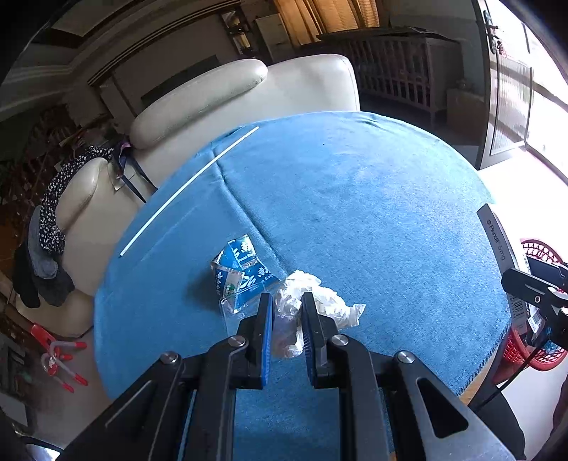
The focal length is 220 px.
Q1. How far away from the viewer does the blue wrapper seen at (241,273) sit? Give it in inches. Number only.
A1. 10.5

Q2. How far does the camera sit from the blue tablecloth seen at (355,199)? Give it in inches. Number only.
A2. 12.4

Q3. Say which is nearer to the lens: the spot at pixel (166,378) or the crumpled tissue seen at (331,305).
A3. spot at pixel (166,378)

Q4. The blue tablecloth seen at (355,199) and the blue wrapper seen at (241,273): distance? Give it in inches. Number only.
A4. 7.8

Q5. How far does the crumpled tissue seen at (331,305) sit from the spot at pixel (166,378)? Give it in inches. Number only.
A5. 3.8

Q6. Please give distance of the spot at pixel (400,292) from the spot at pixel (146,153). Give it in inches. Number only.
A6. 31.7

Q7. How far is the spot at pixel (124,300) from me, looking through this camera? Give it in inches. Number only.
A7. 13.6

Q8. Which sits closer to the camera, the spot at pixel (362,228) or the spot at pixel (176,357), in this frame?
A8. spot at pixel (176,357)

